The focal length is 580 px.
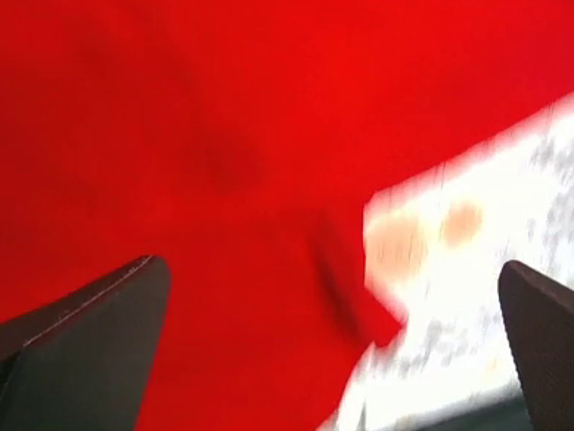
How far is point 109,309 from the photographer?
0.117 meters

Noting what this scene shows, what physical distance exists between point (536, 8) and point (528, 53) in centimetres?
2.2

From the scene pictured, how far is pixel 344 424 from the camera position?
1.022 ft

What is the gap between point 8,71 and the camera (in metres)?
0.201

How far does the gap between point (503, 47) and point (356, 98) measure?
82mm

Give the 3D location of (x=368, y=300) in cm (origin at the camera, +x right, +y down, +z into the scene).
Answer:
(4.1, 4.2, 28.7)

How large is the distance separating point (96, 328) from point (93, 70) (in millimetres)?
127

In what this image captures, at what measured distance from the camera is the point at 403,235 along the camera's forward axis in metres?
0.288

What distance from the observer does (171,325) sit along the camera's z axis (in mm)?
256

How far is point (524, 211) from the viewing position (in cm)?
31.1

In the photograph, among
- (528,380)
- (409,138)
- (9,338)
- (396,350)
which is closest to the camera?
(9,338)

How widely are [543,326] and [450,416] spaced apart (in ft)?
0.824

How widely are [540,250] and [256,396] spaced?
0.587ft

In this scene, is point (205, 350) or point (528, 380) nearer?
point (528, 380)

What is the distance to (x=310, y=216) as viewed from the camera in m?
0.264

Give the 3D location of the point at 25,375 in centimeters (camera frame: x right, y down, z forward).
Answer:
(-3.8, 2.3, 8.7)

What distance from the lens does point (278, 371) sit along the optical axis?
0.932 feet

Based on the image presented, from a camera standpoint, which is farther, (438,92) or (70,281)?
(438,92)

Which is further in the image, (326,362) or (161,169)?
(326,362)

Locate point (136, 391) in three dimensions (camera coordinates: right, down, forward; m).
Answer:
(-0.033, 0.039, 0.132)

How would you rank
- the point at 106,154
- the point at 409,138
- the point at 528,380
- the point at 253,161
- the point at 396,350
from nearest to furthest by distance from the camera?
1. the point at 528,380
2. the point at 106,154
3. the point at 253,161
4. the point at 409,138
5. the point at 396,350

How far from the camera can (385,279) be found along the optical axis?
292 millimetres

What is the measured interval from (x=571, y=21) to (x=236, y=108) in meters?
0.180
